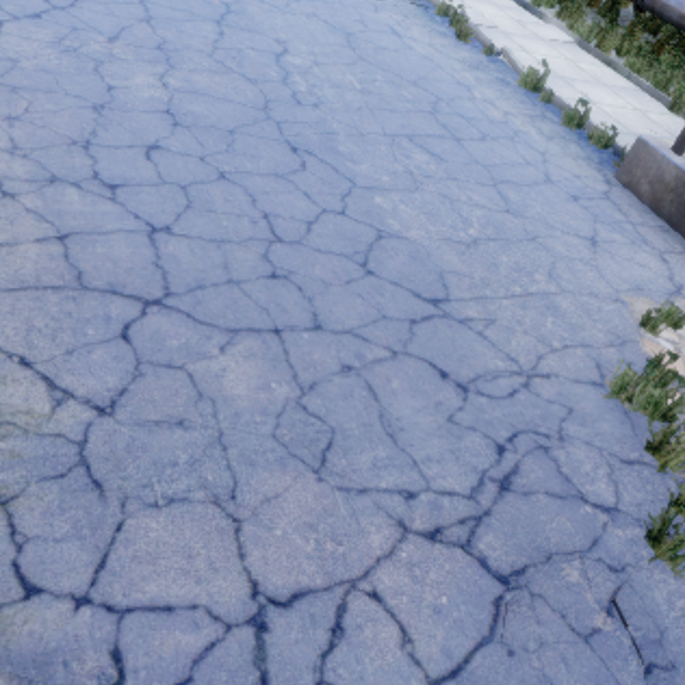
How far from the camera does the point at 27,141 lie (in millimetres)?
5458

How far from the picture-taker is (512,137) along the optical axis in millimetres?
8791

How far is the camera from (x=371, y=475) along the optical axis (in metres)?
4.03

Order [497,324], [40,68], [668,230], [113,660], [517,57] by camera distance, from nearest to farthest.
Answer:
1. [113,660]
2. [497,324]
3. [40,68]
4. [668,230]
5. [517,57]

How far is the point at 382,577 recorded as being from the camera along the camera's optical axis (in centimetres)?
357

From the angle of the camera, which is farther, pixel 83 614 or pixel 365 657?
pixel 365 657

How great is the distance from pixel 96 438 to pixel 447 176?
16.3 ft

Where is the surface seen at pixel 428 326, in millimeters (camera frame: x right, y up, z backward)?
(634, 143, -5248)

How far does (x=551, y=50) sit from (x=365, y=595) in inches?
481

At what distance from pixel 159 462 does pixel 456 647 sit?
5.63ft

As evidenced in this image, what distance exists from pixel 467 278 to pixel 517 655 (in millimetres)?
3202

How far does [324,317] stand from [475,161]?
3.85 metres

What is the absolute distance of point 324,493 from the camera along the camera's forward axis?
3838 millimetres

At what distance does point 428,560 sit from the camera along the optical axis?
3732 millimetres

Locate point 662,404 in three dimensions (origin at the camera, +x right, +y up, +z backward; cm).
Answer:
(221, -41, -495)

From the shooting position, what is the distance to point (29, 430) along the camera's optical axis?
3.55 m

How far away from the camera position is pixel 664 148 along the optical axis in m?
8.26

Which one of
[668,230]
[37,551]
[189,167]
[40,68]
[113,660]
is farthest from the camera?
[668,230]

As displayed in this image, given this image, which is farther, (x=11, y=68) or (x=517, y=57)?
(x=517, y=57)

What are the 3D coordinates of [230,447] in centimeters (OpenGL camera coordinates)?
(-62, -57, -386)

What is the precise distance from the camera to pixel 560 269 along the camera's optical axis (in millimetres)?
6526

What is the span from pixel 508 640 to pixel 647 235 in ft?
18.3
